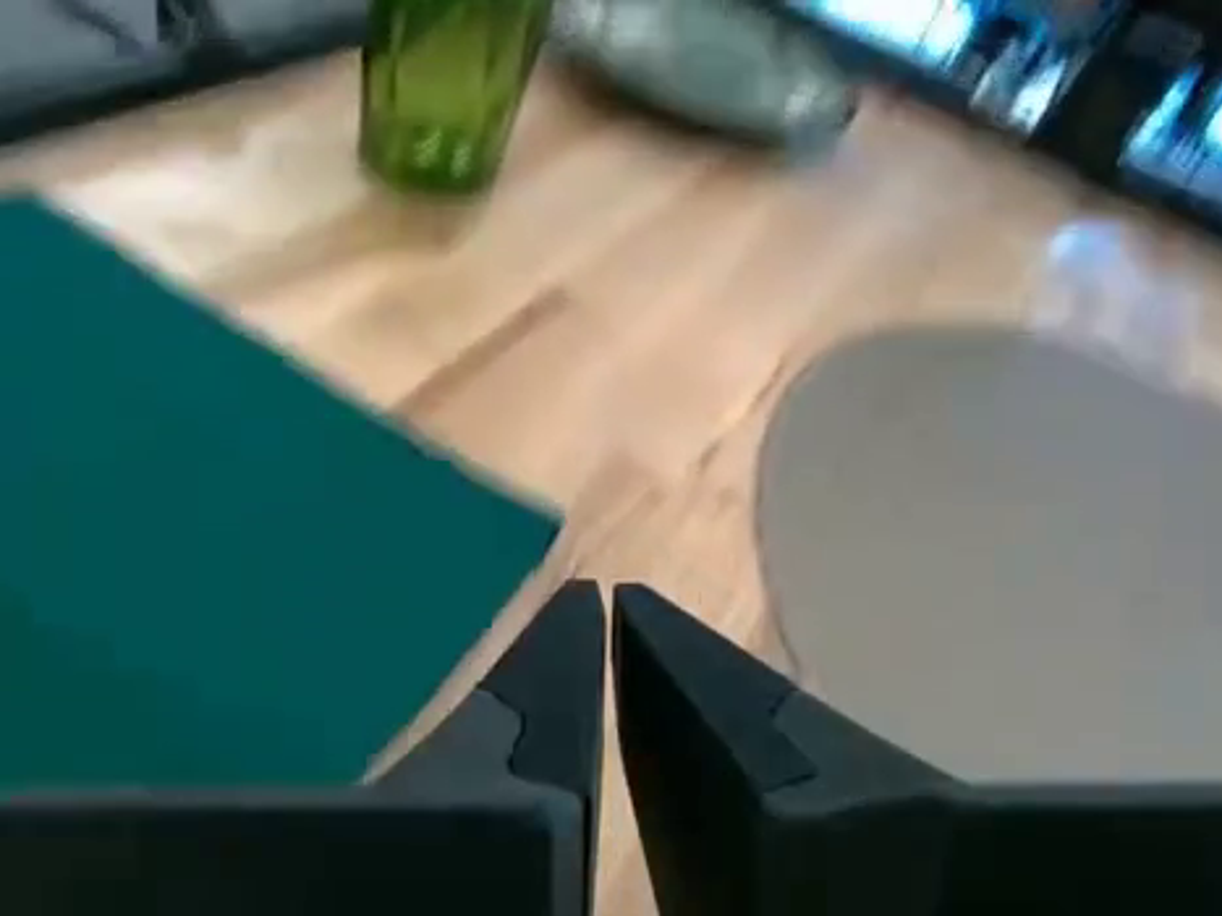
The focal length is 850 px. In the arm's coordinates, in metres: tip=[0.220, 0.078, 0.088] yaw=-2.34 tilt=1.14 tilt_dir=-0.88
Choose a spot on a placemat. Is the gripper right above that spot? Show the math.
Placemat: pixel (1058, 553)
Going straight down, the gripper lands at: (477, 893)
Offset right in the picture ≈ 0.207 m
Offset up in the picture ≈ 0.134 m
Picture right, in the arm's axes = (cos(yaw), sin(yaw)) = (cos(-2.34), sin(-2.34)) = (-0.696, -0.718)
Picture up, in the arm's axes = (-sin(yaw), cos(yaw)) = (0.718, -0.696)
Move = offset right · picture right + offset up · picture up = 0.207 · (-0.696, -0.718) + 0.134 · (0.718, -0.696) = (-0.048, -0.242) m
Target = tip + move = (0.220, 0.078) + (-0.048, -0.242) = (0.172, -0.164) m
Length of the move = √((-0.048)² + (-0.242)²) = 0.247 m
Lined up (within 0.02 m)? 0.247 ≥ 0.02, so no
